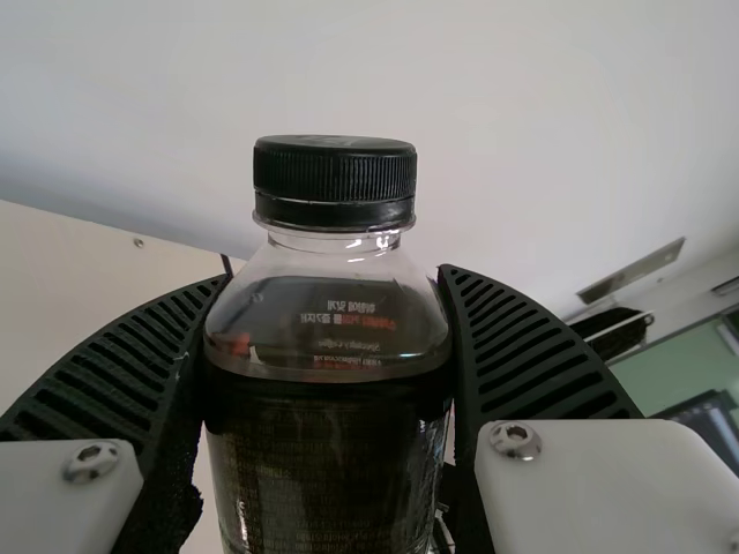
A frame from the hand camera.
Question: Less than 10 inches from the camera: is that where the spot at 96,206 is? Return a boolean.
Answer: False

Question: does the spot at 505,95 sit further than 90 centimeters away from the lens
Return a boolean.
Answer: False

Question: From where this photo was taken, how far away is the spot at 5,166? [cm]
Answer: 54.5 centimeters.

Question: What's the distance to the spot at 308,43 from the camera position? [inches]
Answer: 21.7 inches.

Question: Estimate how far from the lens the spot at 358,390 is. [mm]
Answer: 87 millimeters.

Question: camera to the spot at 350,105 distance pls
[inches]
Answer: 25.6 inches.

